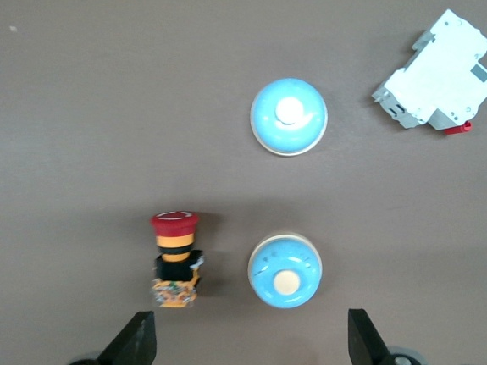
In image terms, the vertical direction the red emergency button must move to reach the white breaker is up.
In image terms, the vertical direction the bell must move to reach the white breaker is up.
If the bell were picked up and set down at the red emergency button, it would have traveled across the image to the left.
In this photo, the way the white breaker must go, left or right, to reach the bell is left.
